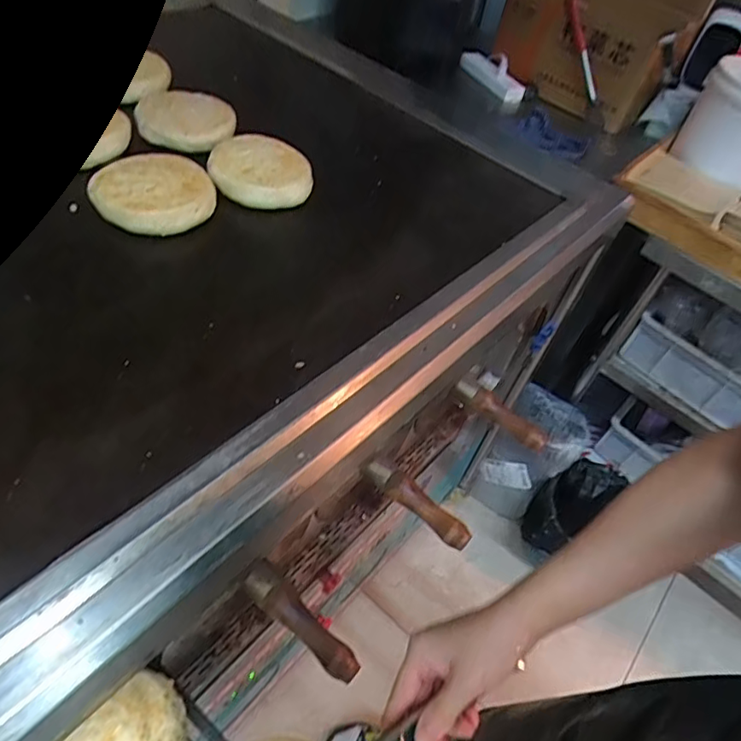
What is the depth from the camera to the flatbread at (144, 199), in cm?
61.9
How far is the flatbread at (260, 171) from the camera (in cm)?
67.9
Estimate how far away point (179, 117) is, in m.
0.714
